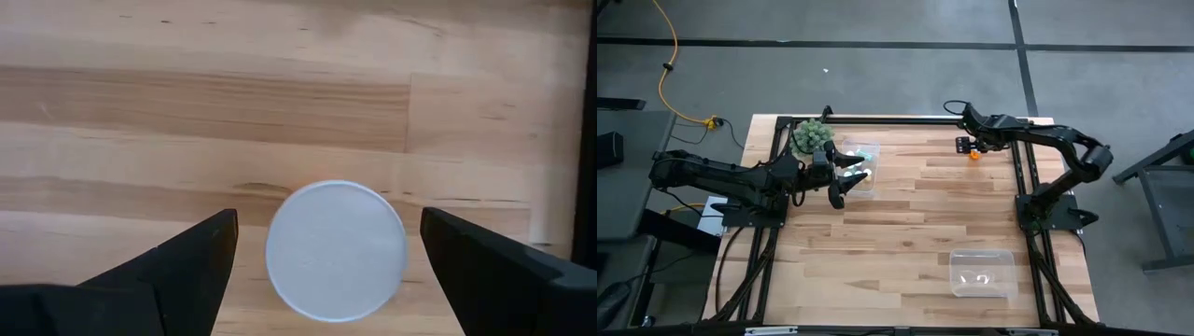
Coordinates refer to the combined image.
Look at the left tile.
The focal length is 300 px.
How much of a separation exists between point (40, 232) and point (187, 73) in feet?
0.359

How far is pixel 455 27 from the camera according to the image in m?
0.163

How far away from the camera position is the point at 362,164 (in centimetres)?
16.1

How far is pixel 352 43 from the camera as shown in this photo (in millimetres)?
160

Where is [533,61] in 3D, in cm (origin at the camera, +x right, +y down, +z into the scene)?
(12.7, -5.9, 16.6)

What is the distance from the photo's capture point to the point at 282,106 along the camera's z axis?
0.158m

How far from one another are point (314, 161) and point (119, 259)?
0.368ft

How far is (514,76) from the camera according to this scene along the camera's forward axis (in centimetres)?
16.5

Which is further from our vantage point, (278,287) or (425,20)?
(425,20)

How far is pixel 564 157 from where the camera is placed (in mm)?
167

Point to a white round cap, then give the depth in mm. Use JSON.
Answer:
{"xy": [337, 251], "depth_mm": 94}

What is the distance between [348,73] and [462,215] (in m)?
0.099

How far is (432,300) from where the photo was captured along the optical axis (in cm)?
16.3

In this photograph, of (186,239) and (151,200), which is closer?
(186,239)

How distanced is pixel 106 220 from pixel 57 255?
0.030m

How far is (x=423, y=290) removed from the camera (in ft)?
0.534

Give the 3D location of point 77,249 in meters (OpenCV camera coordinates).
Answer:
(-0.116, 0.042, 0.152)
